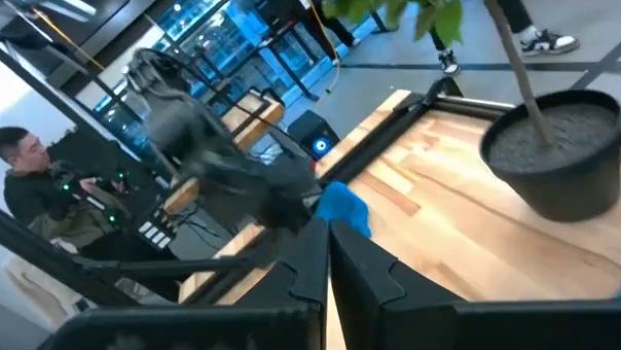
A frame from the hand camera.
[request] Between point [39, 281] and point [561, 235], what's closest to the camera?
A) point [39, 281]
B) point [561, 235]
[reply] B
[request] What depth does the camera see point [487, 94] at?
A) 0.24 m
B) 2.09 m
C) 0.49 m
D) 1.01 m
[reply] B
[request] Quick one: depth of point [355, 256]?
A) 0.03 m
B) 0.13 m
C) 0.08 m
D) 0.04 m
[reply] C
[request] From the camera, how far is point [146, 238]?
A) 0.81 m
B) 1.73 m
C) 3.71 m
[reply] B
